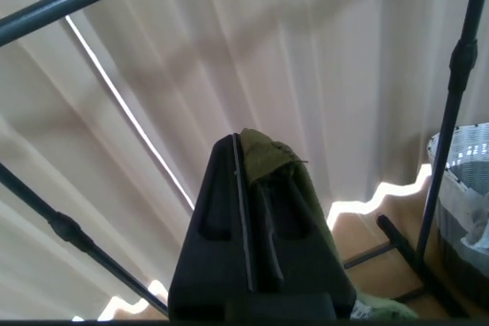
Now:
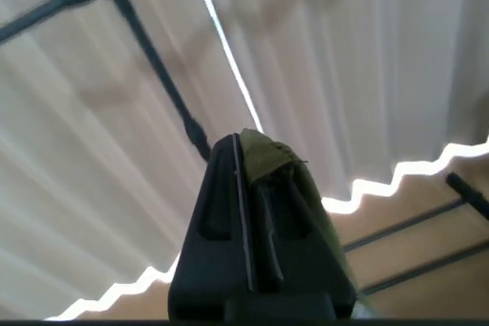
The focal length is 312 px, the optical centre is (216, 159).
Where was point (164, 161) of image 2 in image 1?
[76, 212]
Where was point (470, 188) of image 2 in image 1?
[398, 233]
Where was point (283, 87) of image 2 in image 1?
[199, 139]
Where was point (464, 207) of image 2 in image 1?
[392, 253]
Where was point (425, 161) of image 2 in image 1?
[358, 201]
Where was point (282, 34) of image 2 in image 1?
[190, 89]
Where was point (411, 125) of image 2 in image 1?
[340, 169]
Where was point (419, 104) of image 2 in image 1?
[347, 151]
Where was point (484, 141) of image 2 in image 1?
[413, 181]
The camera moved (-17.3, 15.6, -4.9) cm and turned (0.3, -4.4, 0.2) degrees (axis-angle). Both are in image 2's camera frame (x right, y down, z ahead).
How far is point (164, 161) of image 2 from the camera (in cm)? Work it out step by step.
Same point in image 1: (76, 212)
Lens distortion: small
With the camera's turn undone = (76, 212) rotated by (-0.3, 4.4, -0.2) degrees = (104, 212)
Parallax in x = 104 − 164 = -60 px
Pixels from centre = 104 − 216 = -112 px
Depth = (focal length × move right − pixels from centre × move ahead) ÷ parallax = (312 × (-17.3) − (-112) × (-4.9)) ÷ (-60) = (-5397.6 − 548.8) ÷ (-60) = -5946.4 ÷ (-60) = 99.1 cm
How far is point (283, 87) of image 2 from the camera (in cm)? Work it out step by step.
Same point in image 1: (199, 139)
Lens distortion: small
With the camera's turn undone = (199, 139) rotated by (-0.3, 4.4, -0.2) degrees = (223, 141)
Parallax in x = 223 − 283 = -60 px
Pixels from centre = 223 − 216 = 7 px
Depth = (focal length × move right − pixels from centre × move ahead) ÷ parallax = (312 × (-17.3) − 7 × (-4.9)) ÷ (-60) = (-5397.6 − (-34.3)) ÷ (-60) = -5363.3 ÷ (-60) = 89.4 cm
